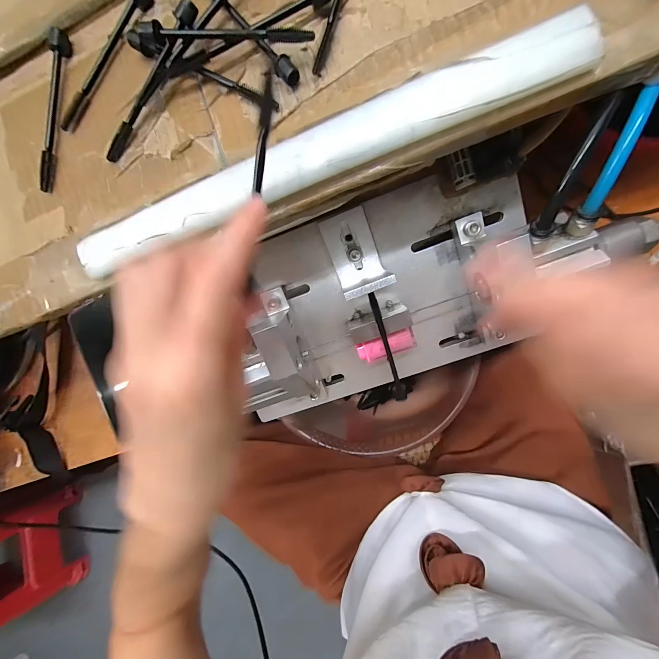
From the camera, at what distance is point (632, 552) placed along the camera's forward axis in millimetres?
304

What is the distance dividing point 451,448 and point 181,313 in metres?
0.477

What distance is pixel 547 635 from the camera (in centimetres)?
18.8

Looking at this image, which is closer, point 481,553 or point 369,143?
point 369,143

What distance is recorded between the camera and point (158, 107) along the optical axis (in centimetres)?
18.6

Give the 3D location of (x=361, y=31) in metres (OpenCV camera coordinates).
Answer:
(0.017, -0.163, 0.166)

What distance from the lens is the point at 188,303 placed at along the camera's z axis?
0.360ft

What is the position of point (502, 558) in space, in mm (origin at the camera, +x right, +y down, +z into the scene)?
(166, 220, 289)

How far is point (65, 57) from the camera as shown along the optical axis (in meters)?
0.197

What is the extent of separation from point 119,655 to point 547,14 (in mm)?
476

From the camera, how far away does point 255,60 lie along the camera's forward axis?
17.8 centimetres

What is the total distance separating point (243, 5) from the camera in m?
0.176

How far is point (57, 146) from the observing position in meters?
0.200

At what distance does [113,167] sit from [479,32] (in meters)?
0.225

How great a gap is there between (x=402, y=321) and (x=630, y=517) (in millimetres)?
585

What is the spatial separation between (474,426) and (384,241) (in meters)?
0.340

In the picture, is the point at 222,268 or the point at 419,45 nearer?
the point at 222,268

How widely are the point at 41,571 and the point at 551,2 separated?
1.789m

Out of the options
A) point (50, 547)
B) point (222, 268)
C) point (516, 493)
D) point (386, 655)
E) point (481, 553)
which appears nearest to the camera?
point (222, 268)

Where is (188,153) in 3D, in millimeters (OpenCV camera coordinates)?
(-86, -108, 185)

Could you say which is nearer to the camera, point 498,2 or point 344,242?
point 498,2

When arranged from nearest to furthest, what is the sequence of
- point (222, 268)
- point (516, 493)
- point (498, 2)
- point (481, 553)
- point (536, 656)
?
point (222, 268) → point (498, 2) → point (536, 656) → point (481, 553) → point (516, 493)

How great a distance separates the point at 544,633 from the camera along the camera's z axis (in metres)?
0.190
